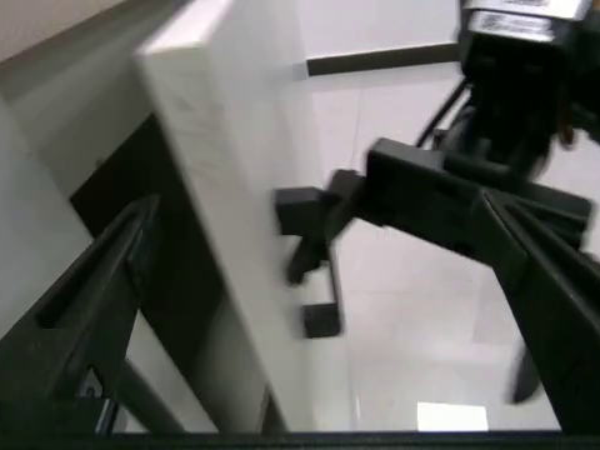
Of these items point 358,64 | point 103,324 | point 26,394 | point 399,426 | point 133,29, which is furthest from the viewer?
point 358,64

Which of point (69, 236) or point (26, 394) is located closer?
point (26, 394)

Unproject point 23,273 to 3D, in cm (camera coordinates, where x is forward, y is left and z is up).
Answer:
(14.3, 9.9, -1.7)

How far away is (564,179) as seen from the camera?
115.5 cm

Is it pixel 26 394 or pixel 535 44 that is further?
pixel 535 44

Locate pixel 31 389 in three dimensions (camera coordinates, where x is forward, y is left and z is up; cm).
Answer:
(6.6, 4.5, -2.7)

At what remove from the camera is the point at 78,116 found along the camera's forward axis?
16.5 cm

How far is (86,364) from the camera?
0.256 feet

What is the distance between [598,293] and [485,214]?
1.54 inches

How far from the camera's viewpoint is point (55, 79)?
148 millimetres

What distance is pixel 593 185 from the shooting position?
3.704 ft

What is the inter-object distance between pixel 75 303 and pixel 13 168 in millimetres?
80

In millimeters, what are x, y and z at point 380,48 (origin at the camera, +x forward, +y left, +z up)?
(1767, -345, 761)

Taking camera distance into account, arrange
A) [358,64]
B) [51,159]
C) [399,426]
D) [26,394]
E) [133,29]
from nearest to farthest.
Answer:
[26,394] → [51,159] → [133,29] → [399,426] → [358,64]

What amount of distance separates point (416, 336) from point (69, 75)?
0.82 meters

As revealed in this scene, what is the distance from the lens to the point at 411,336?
85.3 centimetres

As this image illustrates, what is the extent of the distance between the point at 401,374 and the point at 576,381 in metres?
0.77

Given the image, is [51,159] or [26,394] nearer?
[26,394]

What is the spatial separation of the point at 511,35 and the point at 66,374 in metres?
0.24

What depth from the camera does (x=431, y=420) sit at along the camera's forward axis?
2.414 ft

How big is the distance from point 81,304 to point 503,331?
2.988 ft

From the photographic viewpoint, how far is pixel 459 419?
737 millimetres

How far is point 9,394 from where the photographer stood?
2.59 inches
